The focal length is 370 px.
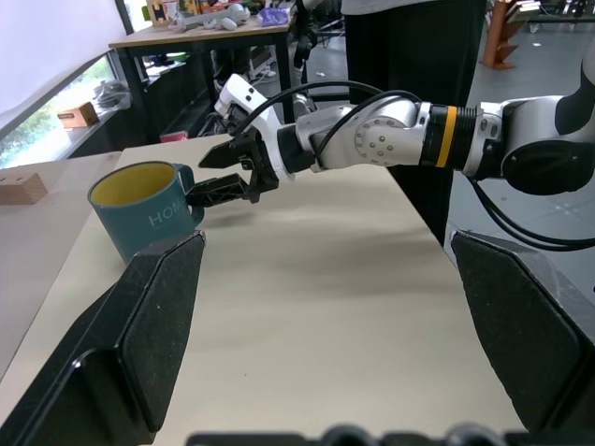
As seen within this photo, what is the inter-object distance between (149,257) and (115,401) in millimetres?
28

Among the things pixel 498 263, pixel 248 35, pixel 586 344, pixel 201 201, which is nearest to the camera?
pixel 586 344

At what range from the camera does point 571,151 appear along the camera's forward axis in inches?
11.21

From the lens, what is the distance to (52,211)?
0.48 meters

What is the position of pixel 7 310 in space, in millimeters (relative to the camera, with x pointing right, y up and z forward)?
(-272, -83, 342)

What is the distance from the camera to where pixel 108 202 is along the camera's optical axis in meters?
0.35

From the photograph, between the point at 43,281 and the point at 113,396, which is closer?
the point at 113,396

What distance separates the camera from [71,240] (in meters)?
0.42

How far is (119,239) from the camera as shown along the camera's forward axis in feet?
1.12

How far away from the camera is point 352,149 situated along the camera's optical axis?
0.35m

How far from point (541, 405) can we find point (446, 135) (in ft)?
0.98

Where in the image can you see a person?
[410,36]

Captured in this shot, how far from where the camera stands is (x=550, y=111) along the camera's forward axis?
30.1 centimetres

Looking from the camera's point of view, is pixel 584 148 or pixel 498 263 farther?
pixel 584 148

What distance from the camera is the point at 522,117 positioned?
0.31 m

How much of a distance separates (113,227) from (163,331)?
29.7 cm

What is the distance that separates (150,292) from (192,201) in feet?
1.08

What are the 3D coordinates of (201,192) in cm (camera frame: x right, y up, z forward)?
(-9.9, 3.2, 38.2)
